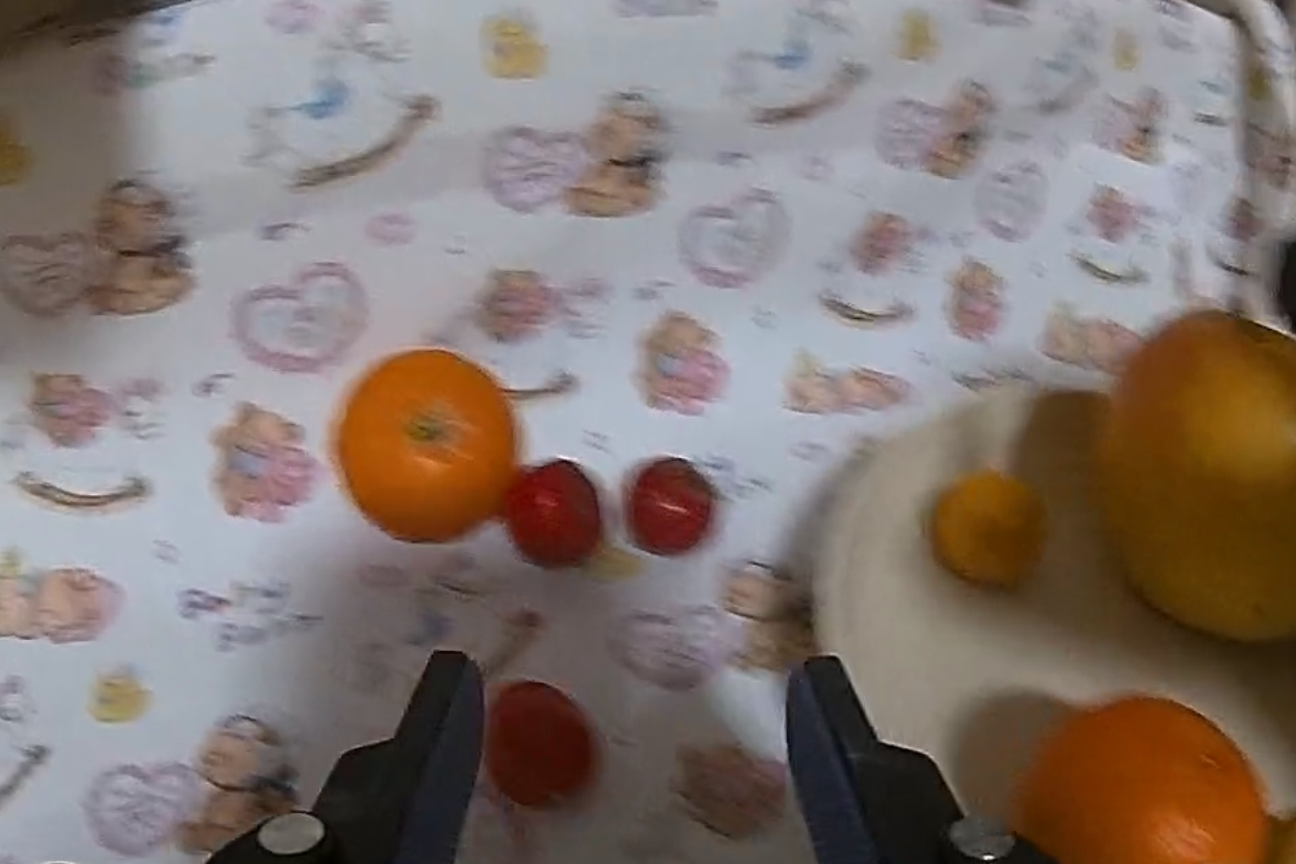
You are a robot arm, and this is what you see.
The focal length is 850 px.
On the image's horizontal axis, does the small red fruit @ (666, 497) fall left or right of the plate @ (956, 670)? Return JSON. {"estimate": "left"}
Which direction, right or left, would a robot push the plate @ (956, 670) to get it to the smooth red fruit @ (551, 509)? Return JSON. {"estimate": "left"}
Does the small red fruit @ (666, 497) have a width smaller than 0.4 in? Return JSON. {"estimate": false}
Considering the gripper fingers open to 2 in, is the smooth red fruit @ (551, 509) too wide to fit between them? Return JSON. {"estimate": false}
Direction in the image for moving the smooth red fruit @ (551, 509) to the plate @ (956, 670)? Answer up or down. Return JSON. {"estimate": "down"}
